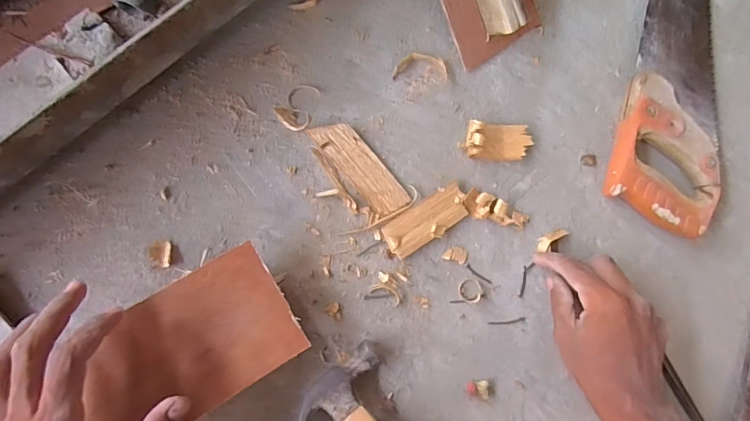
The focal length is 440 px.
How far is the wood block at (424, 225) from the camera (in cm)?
41.7
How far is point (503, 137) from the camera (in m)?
0.412
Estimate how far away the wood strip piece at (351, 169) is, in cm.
41.7
